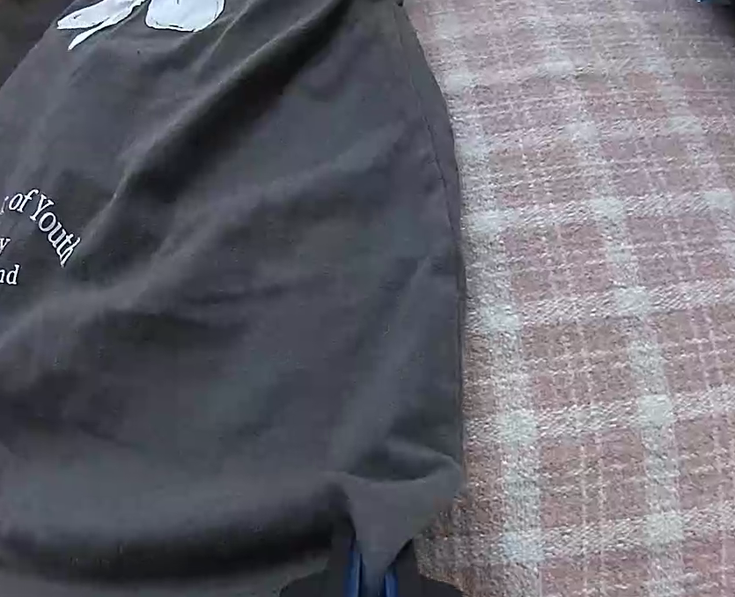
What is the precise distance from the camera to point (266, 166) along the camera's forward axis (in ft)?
0.654

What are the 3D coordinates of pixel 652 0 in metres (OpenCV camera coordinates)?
(0.124, -0.140, 0.191)

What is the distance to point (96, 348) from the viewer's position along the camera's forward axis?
6.93 inches

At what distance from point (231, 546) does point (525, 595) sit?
3.21 inches

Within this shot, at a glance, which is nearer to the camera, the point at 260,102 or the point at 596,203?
the point at 596,203

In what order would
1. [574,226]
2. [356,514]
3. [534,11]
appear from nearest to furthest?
[356,514]
[574,226]
[534,11]

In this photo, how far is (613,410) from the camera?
0.130 metres

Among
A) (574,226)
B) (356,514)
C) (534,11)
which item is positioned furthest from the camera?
(534,11)

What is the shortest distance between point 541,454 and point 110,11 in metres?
0.377

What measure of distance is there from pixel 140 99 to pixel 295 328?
160 mm

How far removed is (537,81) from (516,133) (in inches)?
1.12

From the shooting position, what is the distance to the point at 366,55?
21.2cm

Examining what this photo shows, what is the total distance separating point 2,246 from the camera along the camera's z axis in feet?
0.716

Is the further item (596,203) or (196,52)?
(196,52)

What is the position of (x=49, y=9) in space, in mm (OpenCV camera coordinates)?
(-294, -290, 395)

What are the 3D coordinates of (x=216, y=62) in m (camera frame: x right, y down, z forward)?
(-0.069, -0.113, 0.232)

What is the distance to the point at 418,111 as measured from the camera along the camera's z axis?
0.626 feet

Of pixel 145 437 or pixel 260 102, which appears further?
pixel 260 102

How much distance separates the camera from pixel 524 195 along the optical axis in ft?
0.538

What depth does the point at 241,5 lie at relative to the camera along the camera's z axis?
0.250 meters

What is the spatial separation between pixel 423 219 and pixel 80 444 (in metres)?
0.144

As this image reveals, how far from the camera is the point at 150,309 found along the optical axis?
0.177 m

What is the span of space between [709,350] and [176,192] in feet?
0.638
